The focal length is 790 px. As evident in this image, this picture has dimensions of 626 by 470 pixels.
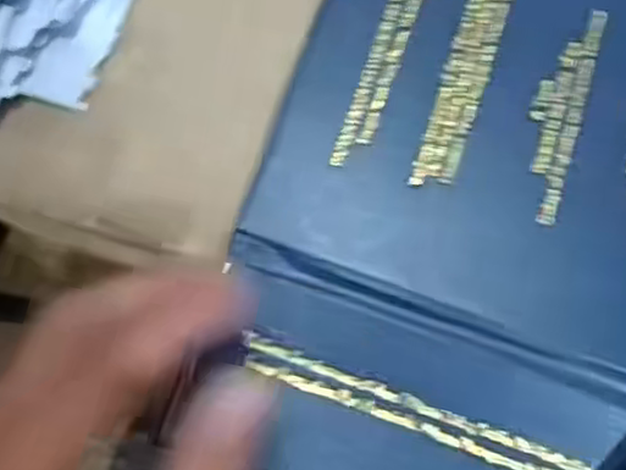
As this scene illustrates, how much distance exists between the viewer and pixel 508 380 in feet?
1.11

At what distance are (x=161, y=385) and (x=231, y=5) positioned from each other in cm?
19.6

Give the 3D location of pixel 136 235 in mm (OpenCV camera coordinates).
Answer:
(-79, -1, 358)

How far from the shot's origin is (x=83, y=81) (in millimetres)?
367

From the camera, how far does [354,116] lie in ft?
1.17

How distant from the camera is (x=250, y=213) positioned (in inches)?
13.84

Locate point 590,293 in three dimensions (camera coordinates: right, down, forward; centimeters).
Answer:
(11.4, 2.3, 33.7)

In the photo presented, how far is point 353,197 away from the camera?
1.143ft

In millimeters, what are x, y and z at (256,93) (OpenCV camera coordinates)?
(-27, -69, 378)

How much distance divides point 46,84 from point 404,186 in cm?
17.2

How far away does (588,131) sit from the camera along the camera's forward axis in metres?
0.35

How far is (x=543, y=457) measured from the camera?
1.083 feet

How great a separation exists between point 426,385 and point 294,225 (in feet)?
0.28

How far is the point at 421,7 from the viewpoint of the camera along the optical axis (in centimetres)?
36.7

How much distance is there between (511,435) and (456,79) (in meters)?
0.15

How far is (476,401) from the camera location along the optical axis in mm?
338

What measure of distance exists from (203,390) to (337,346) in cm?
8.4

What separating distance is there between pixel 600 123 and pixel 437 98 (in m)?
0.07
